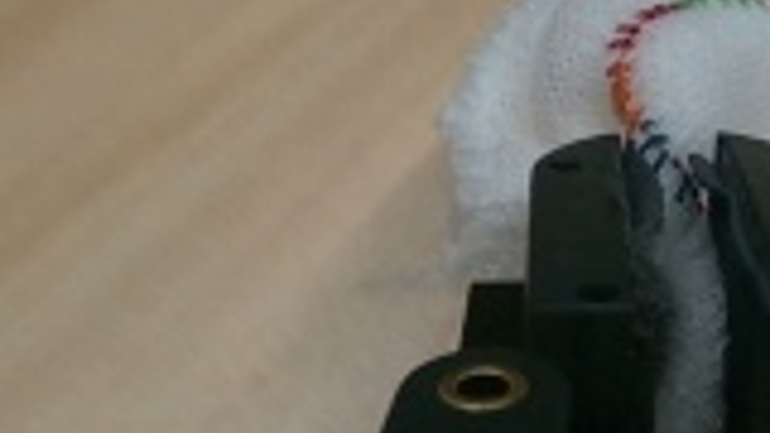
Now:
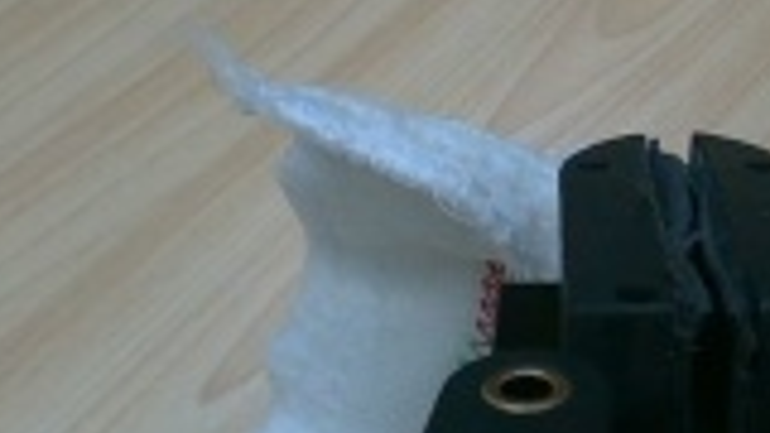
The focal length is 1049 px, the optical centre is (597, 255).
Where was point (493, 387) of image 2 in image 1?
on the gripper
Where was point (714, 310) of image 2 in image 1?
on the gripper
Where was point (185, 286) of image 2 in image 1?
out of view
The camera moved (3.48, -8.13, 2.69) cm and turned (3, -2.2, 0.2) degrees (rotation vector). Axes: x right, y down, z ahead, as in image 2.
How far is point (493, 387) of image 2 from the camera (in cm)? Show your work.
Same point in image 1: it moves with the camera, so can't triangulate
Depth ≈ 7.4 cm
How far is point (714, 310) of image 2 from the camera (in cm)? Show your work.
Same point in image 1: it moves with the camera, so can't triangulate
Depth ≈ 9.3 cm
